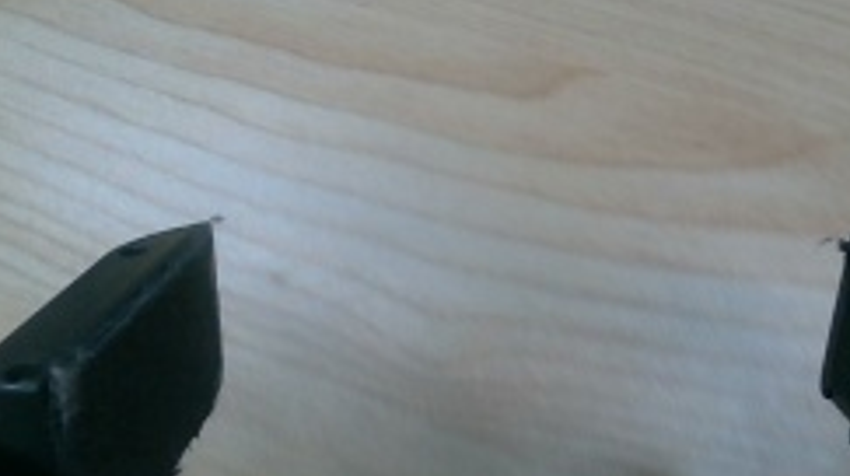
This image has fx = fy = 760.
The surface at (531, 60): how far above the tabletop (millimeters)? approx. 0 mm
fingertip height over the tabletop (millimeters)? approx. 26 mm
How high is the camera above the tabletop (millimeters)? approx. 126 mm
